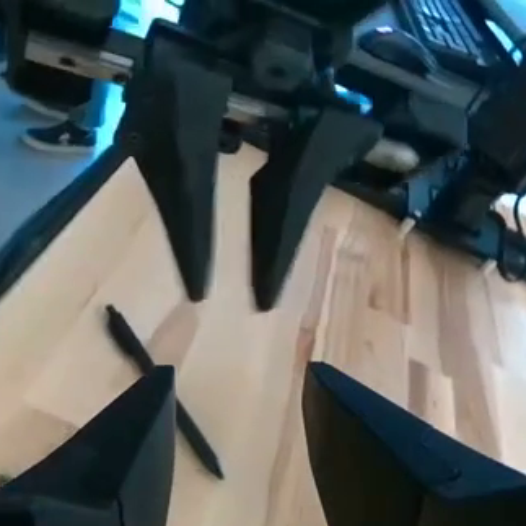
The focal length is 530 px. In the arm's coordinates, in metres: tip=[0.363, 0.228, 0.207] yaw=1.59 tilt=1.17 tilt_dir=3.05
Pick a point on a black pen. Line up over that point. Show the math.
Black pen: pixel (124, 339)
Where the gripper would land: below the picture
Offset right in the picture ≈ -0.002 m
Offset up in the picture ≈ 0.183 m
Picture right, in the arm's axes = (cos(yaw), sin(yaw)) = (cos(1.59), sin(1.59)) = (-0.019, 1.000)
Picture up, in the arm's axes = (-sin(yaw), cos(yaw)) = (-1.000, -0.019)
Move = offset right * picture right + offset up * picture up = -0.002 * (-0.019, 1.000) + 0.183 * (-1.000, -0.019) = (-0.183, -0.005) m
Target = tip + move = (0.363, 0.228) + (-0.183, -0.005) = (0.180, 0.223) m
Distance to move = sqrt((-0.183)^2 + (-0.005)^2) = 0.183 m
Lined up before moving (within 0.02 m)? 0.183 >= 0.02, so no
